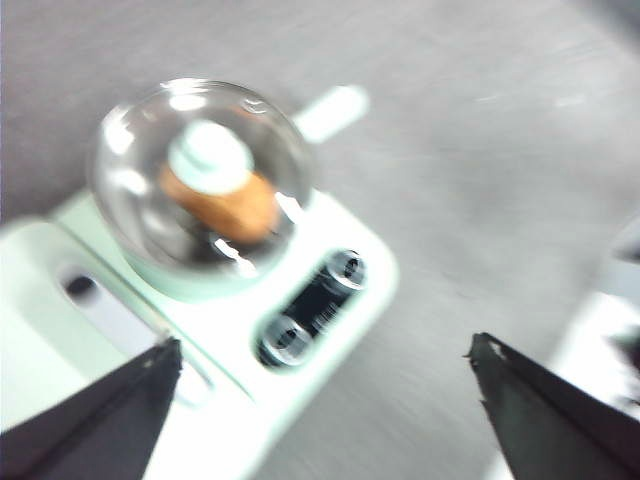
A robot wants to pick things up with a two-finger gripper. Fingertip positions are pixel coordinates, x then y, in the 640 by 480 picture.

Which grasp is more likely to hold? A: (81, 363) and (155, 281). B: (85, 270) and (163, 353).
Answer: B

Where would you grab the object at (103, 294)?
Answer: [[90, 341], [141, 294]]

